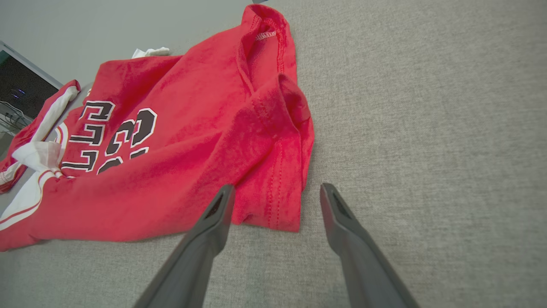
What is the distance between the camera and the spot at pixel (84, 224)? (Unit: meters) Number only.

0.176

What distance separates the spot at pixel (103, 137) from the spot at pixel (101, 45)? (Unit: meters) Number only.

0.771

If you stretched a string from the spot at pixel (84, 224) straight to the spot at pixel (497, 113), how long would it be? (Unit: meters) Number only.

0.296

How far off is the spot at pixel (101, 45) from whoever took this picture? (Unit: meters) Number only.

0.721

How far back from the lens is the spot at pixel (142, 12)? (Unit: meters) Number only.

0.621

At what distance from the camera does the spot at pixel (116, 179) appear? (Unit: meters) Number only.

0.173

